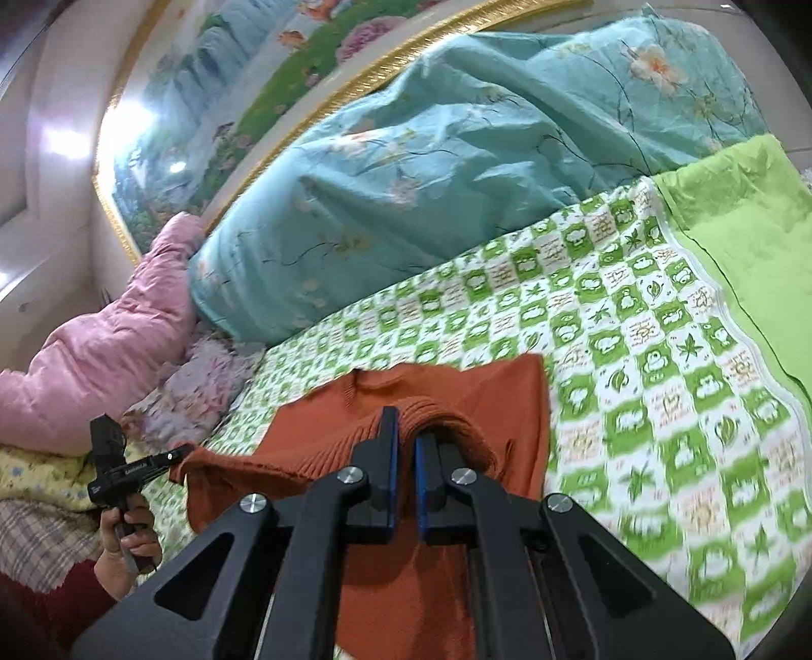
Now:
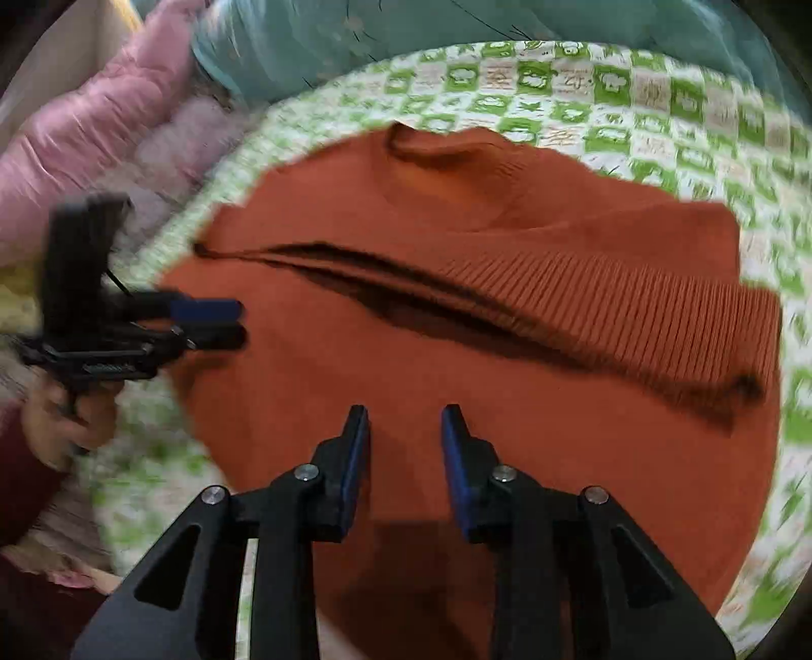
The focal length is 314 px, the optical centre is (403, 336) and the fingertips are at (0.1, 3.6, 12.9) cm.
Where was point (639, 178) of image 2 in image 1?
[494, 357]
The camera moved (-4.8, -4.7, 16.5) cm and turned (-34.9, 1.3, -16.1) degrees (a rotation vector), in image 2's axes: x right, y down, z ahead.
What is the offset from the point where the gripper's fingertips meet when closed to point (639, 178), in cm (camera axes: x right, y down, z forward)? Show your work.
Same point in image 1: (494, 357)
Lens distortion: too large to triangulate
Depth by eye: about 15.2 cm
Right of the camera: about 16.6 cm
Down from the camera: about -11.1 cm
Offset = (right, down, depth) - fingertips = (16.6, -11.1, 15.2) - (0.1, 3.6, 12.9) = (16.5, -14.7, 2.3) cm
Would the fingertips close on that exact spot? no
